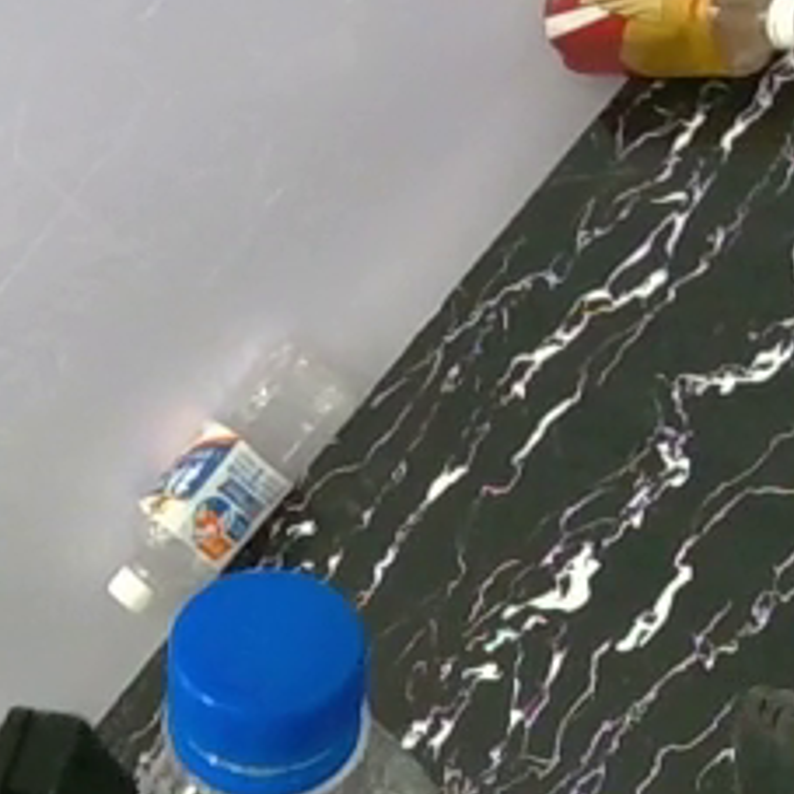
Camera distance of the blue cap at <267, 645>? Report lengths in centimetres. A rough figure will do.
~21 cm
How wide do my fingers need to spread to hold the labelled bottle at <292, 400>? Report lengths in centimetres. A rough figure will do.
~6 cm
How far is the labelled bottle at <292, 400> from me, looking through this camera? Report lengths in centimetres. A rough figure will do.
~87 cm
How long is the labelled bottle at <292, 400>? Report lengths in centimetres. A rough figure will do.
~19 cm
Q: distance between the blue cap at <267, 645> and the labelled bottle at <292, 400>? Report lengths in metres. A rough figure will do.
~0.67 m
